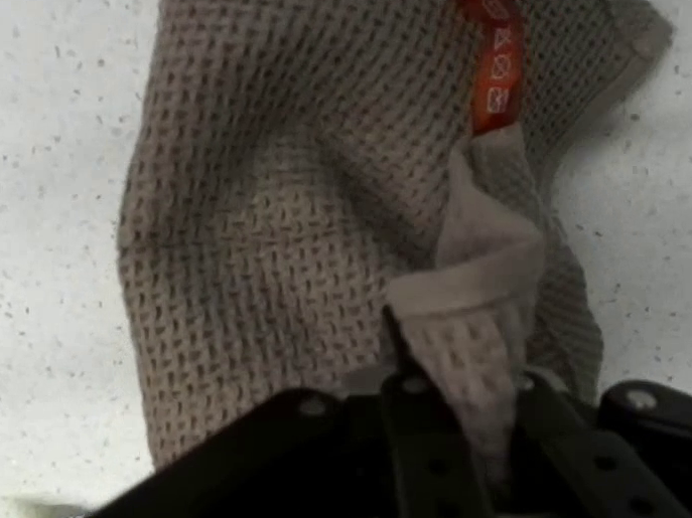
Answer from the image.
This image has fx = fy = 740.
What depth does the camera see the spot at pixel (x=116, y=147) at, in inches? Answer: In camera coordinates, the spot at pixel (x=116, y=147) has a depth of 10.4in.
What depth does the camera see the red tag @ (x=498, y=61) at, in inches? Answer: In camera coordinates, the red tag @ (x=498, y=61) has a depth of 7.5in.
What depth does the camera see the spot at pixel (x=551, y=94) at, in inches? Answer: In camera coordinates, the spot at pixel (x=551, y=94) has a depth of 9.1in.
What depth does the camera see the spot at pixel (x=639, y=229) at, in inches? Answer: In camera coordinates, the spot at pixel (x=639, y=229) has a depth of 11.5in.
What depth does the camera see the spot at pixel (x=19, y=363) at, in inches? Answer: In camera coordinates, the spot at pixel (x=19, y=363) has a depth of 12.0in.
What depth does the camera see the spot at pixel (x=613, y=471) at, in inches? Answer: In camera coordinates, the spot at pixel (x=613, y=471) has a depth of 3.9in.
